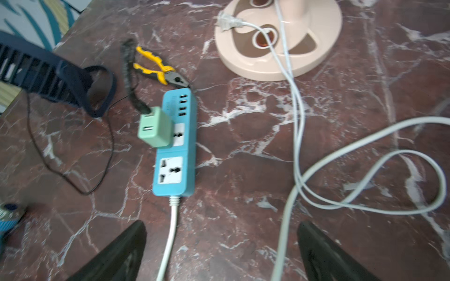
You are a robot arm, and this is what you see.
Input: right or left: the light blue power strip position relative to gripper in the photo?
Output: left
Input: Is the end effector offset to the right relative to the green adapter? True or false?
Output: true
